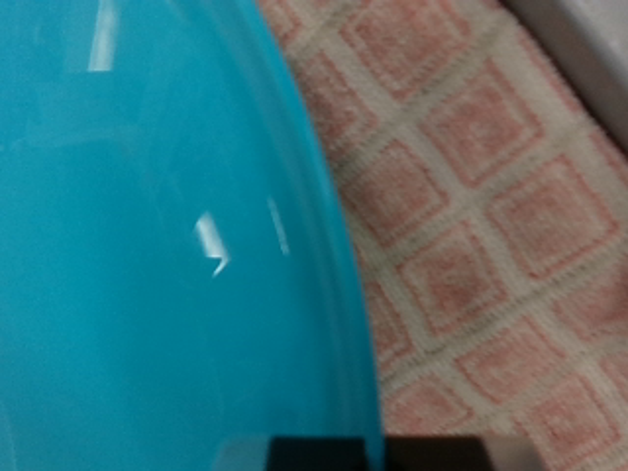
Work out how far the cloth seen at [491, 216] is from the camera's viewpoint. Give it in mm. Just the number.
114
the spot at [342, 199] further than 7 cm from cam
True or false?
True.
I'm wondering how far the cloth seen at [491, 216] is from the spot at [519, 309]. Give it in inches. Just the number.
0.7
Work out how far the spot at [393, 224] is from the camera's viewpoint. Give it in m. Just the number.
0.123
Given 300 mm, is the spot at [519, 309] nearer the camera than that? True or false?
True.
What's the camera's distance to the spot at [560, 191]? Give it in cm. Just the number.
10.7
